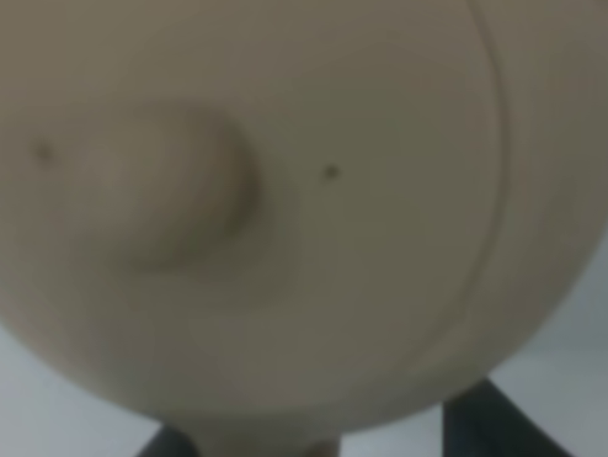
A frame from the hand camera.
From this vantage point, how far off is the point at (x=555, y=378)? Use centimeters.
Approximately 15.8 centimeters.

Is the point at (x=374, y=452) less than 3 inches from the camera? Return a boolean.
False

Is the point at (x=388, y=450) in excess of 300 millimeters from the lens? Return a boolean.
False

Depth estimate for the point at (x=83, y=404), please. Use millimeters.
Approximately 175 millimeters.

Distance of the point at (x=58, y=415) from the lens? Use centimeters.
Approximately 17.8 centimeters.

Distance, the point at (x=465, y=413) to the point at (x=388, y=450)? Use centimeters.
Approximately 7.3 centimeters.

